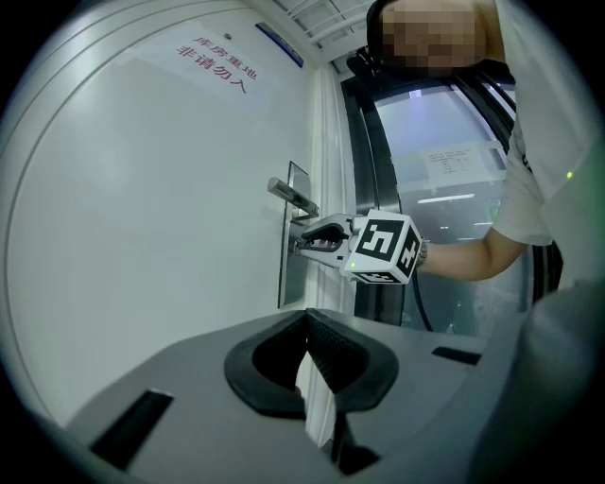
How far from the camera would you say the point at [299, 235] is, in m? The point at [299, 235] sits 0.318 m from the camera.
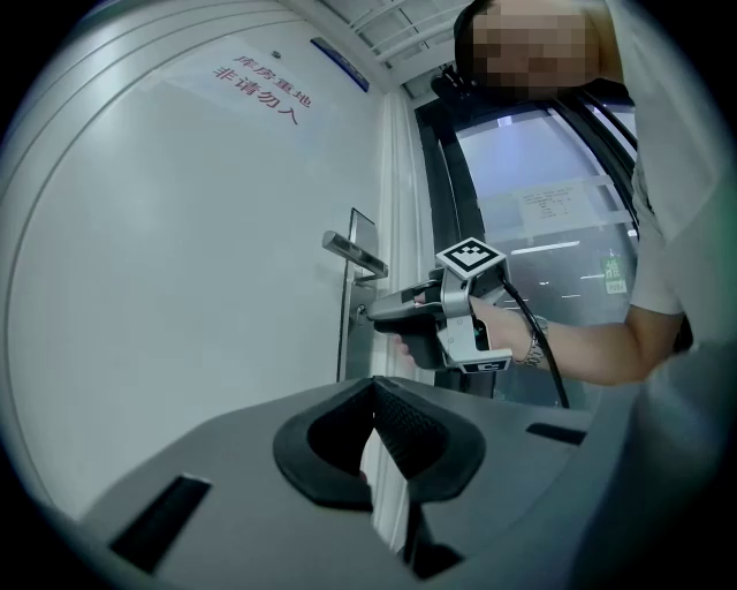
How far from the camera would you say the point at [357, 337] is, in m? The point at [357, 337] sits 0.293 m from the camera.
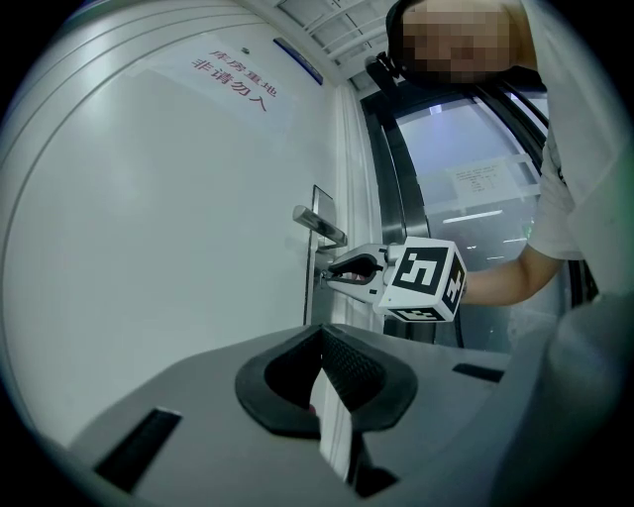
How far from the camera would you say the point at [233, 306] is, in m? The point at [233, 306] sits 0.164 m from the camera.
